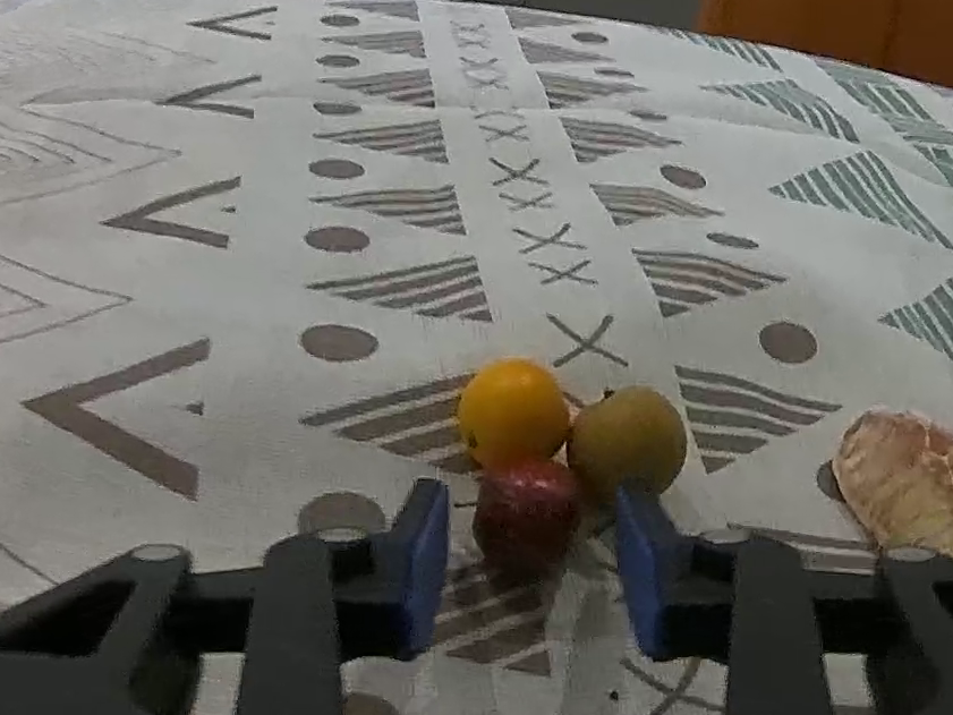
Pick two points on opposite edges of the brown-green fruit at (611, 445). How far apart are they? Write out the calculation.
Actual size ≈ 2.7 cm
Edges: (566, 454), (688, 432)
Size in pixels = √((688 − 566)² + (454 − 432)²) = 124 px
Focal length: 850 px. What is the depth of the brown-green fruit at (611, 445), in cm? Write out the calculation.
Depth = focal length × actual size ÷ size in pixels = 850 × 2.7 ÷ 124 = 18.5 cm
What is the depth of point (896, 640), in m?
0.080
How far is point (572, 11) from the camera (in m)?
1.604
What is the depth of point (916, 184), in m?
0.343
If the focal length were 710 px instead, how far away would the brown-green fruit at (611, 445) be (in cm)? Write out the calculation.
Depth = focal length × actual size ÷ size in pixels = 710 × 2.7 ÷ 124 = 15.5 cm
